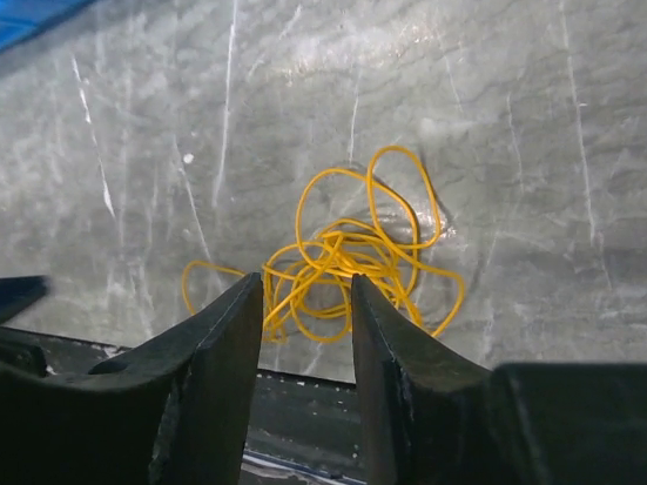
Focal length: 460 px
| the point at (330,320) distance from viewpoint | 250 mm. |
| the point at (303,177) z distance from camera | 233 mm. |
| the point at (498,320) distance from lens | 204 mm. |
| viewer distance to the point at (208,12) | 233 mm. |
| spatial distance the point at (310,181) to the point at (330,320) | 75 mm. |
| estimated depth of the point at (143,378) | 66 mm. |
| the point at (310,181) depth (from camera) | 231 mm. |
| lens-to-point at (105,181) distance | 314 mm. |
